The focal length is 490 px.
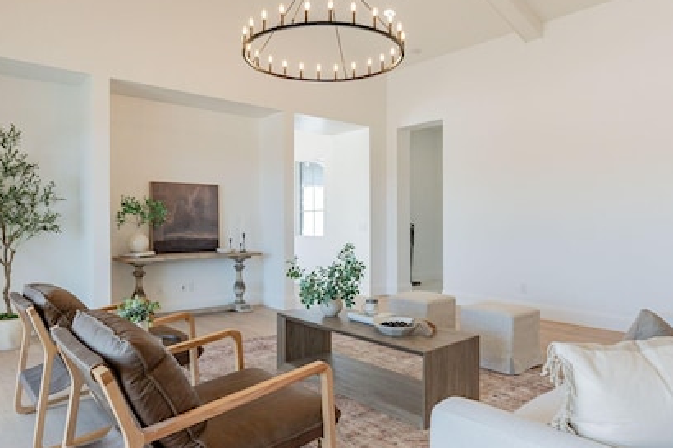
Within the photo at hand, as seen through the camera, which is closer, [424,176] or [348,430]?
[348,430]

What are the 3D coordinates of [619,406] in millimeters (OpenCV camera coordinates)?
(679, 437, 1177)

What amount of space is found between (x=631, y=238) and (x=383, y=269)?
3.45m

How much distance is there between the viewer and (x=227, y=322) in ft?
18.4

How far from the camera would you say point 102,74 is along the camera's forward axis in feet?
15.7

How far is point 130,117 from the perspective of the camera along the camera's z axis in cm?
555

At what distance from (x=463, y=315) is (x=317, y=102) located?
373 centimetres

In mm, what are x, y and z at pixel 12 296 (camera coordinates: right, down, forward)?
(-1841, 410, 2734)

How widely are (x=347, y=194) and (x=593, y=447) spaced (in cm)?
710

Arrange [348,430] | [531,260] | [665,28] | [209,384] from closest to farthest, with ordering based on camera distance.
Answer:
[209,384] < [348,430] < [665,28] < [531,260]

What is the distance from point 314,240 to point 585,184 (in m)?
4.75

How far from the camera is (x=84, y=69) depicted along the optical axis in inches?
183

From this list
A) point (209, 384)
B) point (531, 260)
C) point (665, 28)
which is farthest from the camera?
point (531, 260)

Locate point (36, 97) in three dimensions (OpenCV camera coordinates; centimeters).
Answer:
(-306, -129, 492)

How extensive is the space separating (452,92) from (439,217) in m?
3.10

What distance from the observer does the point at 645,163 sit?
4.90 meters

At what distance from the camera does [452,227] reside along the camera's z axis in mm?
6664

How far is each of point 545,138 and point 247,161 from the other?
12.3ft

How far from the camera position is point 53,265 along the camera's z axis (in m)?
5.02

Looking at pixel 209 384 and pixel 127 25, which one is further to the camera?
pixel 127 25

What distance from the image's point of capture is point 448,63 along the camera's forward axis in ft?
21.8

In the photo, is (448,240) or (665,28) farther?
(448,240)

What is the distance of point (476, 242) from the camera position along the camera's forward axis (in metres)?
6.37
